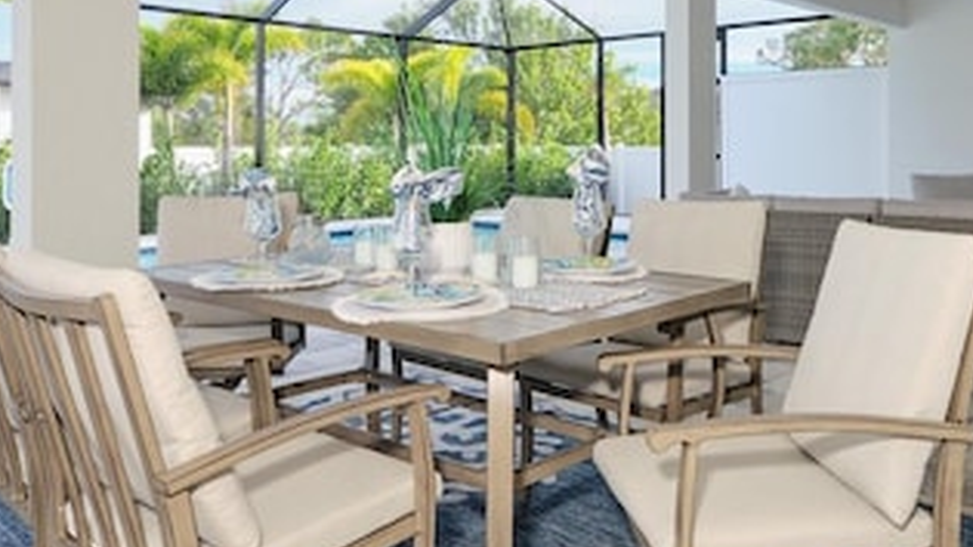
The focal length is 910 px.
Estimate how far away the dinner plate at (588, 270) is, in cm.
248.0
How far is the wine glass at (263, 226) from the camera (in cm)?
266.4
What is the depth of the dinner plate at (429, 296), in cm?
206.5
